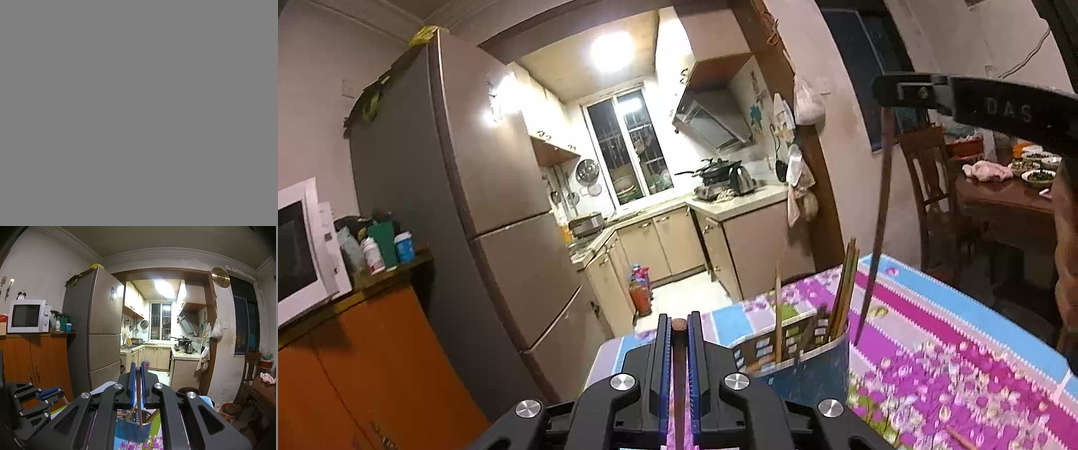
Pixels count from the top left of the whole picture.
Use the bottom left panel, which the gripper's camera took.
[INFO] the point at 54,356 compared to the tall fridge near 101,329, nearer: the point at 54,356
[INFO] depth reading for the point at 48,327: 68.0 cm
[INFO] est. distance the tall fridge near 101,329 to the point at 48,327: 54.9 cm
